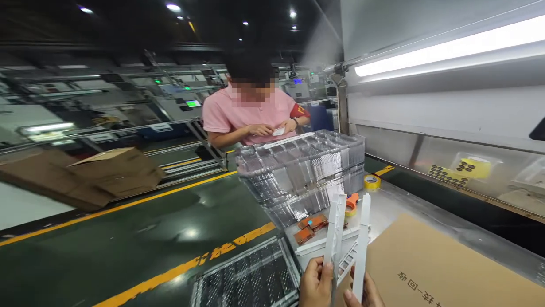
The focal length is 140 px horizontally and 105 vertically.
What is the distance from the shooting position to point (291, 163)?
1.751 feet

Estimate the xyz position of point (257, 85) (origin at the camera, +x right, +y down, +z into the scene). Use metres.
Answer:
(-0.055, -0.384, 0.663)

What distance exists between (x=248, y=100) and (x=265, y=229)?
1.580 m

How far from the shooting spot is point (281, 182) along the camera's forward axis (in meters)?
0.568

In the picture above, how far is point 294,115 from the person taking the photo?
3.045ft

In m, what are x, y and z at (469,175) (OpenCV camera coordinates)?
(0.712, 0.112, 0.315)

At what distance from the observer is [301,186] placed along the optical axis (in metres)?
0.595

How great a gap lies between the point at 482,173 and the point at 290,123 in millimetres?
849

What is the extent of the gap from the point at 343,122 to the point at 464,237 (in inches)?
37.23

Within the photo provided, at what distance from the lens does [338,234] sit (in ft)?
1.029

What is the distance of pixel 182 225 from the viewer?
7.682ft

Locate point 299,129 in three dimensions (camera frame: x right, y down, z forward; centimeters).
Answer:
(54.8, -66.1, 290.9)

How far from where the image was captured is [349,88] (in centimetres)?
71.0

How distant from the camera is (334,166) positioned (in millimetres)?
579

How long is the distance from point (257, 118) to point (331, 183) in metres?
0.591

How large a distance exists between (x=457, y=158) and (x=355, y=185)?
0.486 m

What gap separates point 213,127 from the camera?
2.816 ft

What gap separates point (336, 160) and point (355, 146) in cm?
13.1
